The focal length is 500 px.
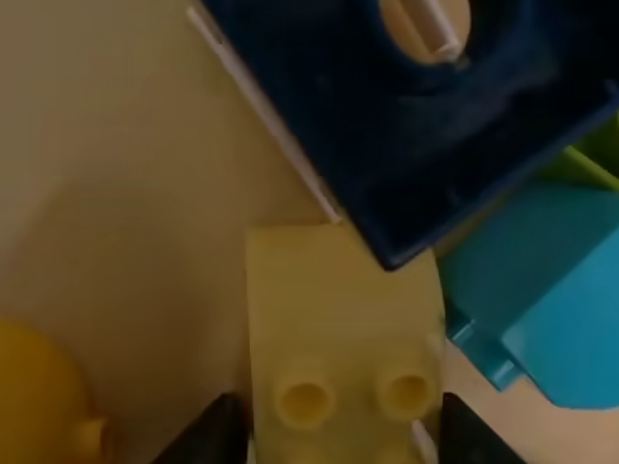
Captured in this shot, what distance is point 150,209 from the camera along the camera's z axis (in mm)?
91

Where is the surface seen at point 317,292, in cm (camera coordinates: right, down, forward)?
(0.1, 1.0, 7.9)

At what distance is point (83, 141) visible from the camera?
8.8 centimetres

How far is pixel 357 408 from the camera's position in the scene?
3.04 inches

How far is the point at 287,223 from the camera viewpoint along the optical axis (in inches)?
3.69

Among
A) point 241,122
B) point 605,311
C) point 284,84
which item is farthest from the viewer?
point 241,122

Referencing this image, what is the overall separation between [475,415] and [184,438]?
0.151 ft

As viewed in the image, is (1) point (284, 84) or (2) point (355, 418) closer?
(1) point (284, 84)

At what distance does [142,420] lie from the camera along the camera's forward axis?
0.10 metres

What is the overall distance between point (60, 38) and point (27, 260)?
39mm

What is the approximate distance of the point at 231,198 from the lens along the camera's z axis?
92 mm

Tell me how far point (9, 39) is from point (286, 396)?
7.3 centimetres

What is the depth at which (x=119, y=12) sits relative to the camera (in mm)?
85

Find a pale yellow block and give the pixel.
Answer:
(348, 277)

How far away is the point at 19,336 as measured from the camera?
0.09 meters

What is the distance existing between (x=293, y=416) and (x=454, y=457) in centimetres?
2.6

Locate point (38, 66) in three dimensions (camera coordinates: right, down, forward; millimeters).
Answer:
(-45, -28, 85)

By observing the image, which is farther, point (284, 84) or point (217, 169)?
point (217, 169)
